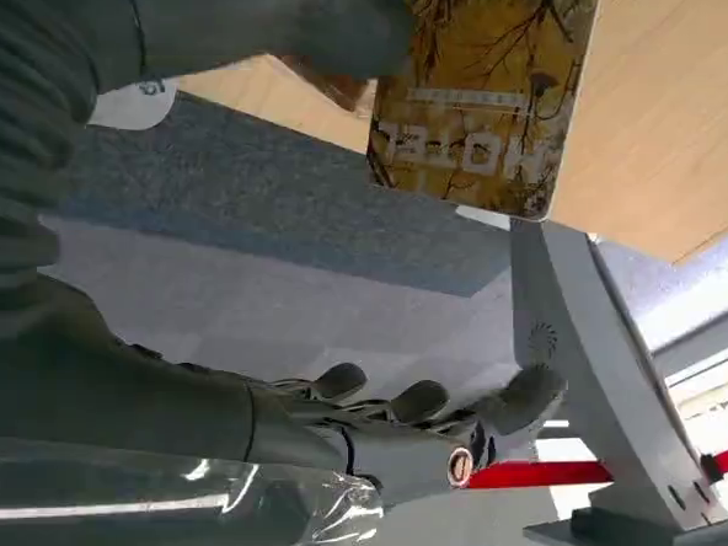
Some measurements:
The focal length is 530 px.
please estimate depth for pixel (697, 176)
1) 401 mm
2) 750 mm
1) 401 mm
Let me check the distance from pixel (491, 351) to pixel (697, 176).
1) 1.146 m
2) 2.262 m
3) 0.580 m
2) 2.262 m
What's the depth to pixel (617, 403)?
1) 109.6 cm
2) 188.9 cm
1) 109.6 cm
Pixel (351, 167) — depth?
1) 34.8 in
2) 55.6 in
2) 55.6 in
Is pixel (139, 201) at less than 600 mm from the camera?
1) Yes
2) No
2) No
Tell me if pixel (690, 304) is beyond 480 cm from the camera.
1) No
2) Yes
1) No
